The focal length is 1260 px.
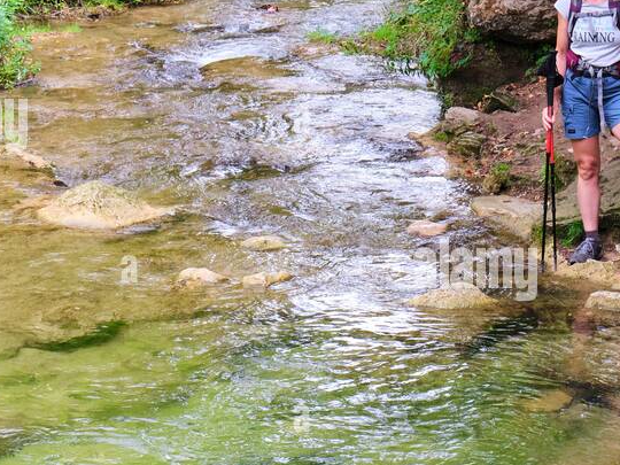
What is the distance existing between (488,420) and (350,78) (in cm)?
839

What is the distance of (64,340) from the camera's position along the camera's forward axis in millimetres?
8290

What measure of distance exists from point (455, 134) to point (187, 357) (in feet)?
17.1

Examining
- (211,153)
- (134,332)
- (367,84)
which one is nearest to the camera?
(134,332)

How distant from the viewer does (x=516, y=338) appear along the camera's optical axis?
26.7ft

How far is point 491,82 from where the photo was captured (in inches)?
519

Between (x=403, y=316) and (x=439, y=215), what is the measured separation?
2170mm

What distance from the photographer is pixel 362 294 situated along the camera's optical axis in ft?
29.5

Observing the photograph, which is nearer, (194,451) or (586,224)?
(194,451)

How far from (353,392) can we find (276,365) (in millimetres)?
634

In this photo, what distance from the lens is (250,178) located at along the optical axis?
38.1 feet

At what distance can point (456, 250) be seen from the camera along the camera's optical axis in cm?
973

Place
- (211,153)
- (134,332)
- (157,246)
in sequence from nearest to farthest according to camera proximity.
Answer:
(134,332) < (157,246) < (211,153)

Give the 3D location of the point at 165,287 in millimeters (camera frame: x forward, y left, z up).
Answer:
(9173, 1012, -397)

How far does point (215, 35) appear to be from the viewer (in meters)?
17.0

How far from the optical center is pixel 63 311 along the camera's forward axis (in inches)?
344

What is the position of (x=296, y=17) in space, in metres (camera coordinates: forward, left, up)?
(17.88, 0.16, 2.95)

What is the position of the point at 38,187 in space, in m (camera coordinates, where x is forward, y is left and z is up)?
(11.46, 2.34, 0.38)

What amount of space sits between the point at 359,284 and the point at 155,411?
93.8 inches

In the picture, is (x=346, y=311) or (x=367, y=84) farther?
(x=367, y=84)

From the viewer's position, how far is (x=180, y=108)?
13707 mm

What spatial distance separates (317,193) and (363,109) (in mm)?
2693

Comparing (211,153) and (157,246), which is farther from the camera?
(211,153)
